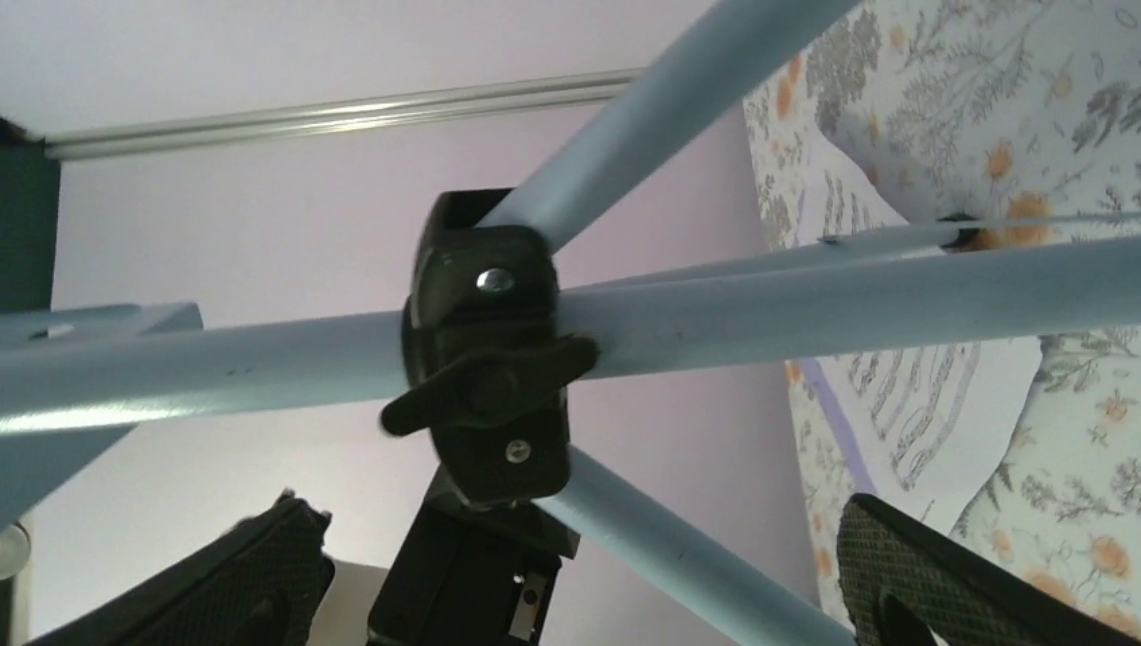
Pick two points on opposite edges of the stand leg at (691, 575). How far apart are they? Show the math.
Physical span ≈ 1.3 cm
Edge pixels: (676, 599), (715, 541)
Span in the image = √((715 - 676)² + (599 - 541)²) = 70 px
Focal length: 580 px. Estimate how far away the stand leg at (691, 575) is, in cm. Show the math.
Distance from the camera = focal length × physical span / span in the image = 580 × 1.3 / 70 = 10.8 cm
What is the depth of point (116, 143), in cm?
78.1
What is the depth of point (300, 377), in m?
0.12
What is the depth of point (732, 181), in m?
0.77
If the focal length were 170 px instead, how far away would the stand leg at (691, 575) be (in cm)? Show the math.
Distance from the camera = focal length × physical span / span in the image = 170 × 1.3 / 70 = 3.2 cm
